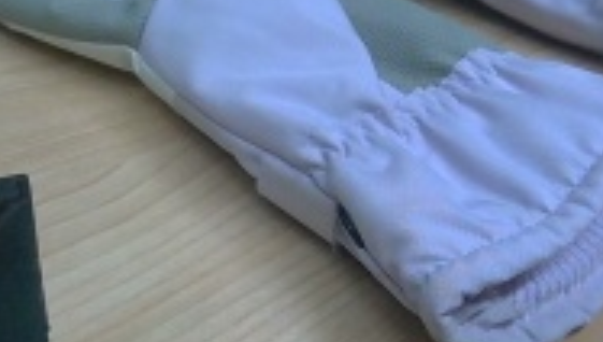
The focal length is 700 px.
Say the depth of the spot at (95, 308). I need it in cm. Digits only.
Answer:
16.2
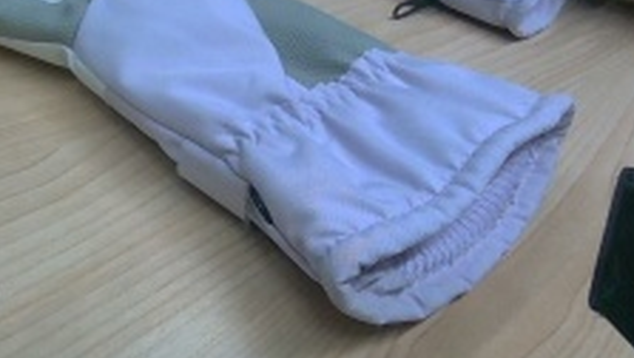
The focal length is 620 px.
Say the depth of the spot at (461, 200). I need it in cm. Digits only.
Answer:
16.4
